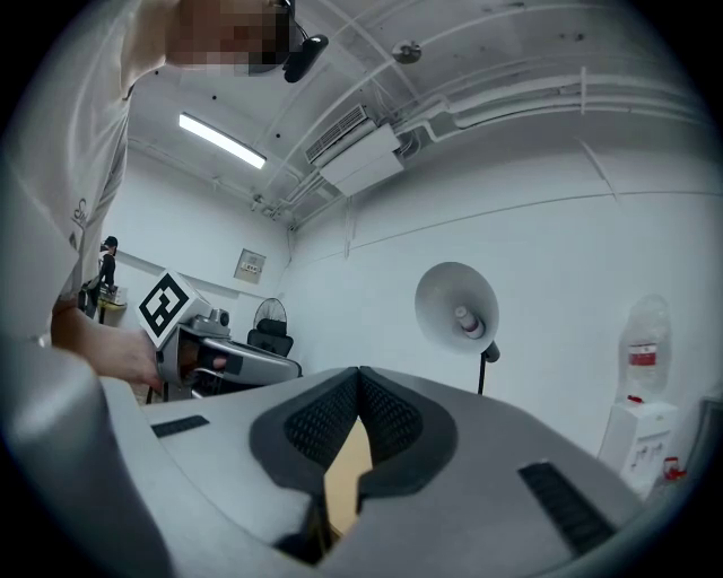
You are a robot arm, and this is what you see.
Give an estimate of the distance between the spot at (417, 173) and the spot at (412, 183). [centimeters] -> 15.8 cm
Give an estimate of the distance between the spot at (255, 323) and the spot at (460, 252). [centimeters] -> 277.3 cm
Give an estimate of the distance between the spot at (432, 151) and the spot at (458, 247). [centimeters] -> 136.8 cm
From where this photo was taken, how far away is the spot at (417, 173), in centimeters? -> 169.9 cm
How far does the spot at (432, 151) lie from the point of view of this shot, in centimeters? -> 163.8 cm
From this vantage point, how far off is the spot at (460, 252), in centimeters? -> 116.2 cm
